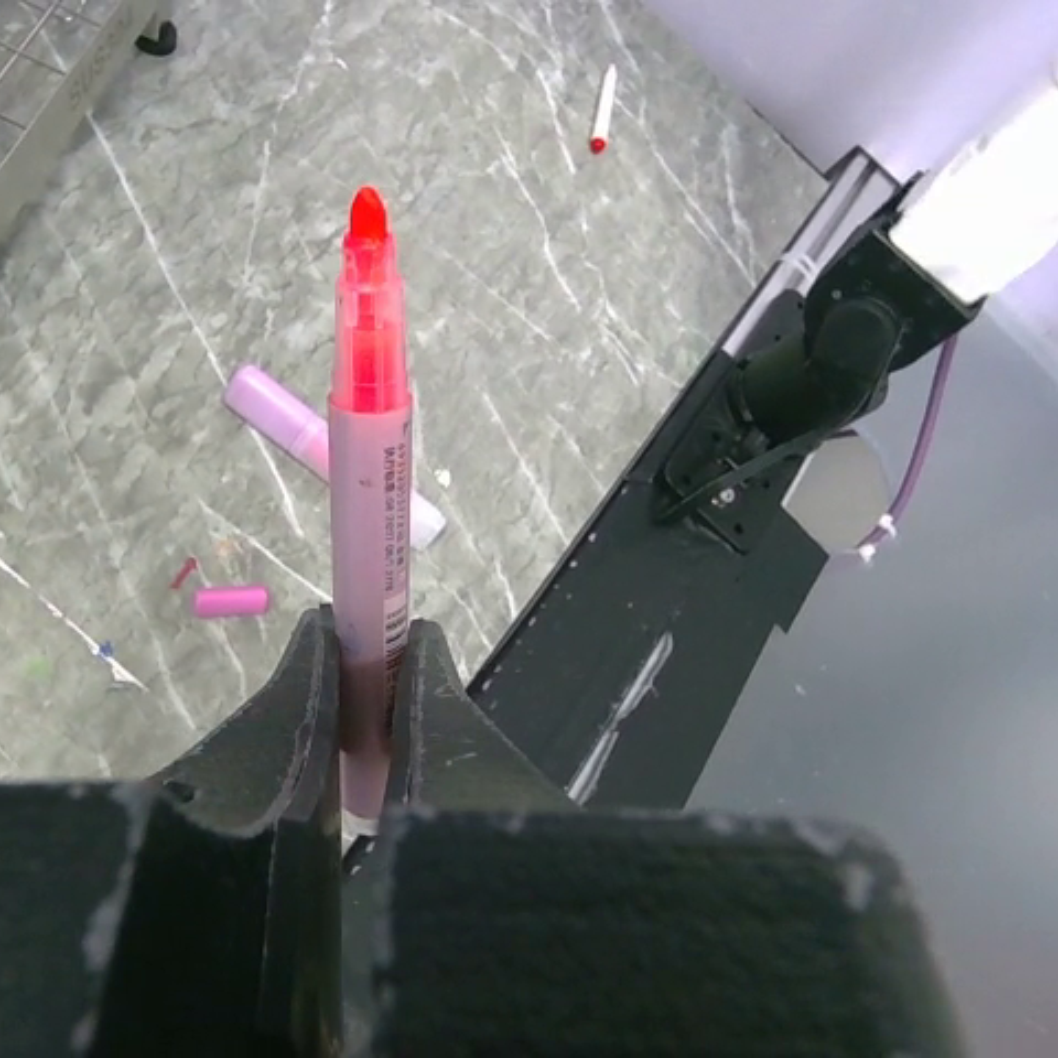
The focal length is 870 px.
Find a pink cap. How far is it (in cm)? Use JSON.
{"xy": [250, 600], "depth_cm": 37.0}
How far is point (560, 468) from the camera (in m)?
0.463
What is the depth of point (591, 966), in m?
0.030
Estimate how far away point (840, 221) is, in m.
0.629
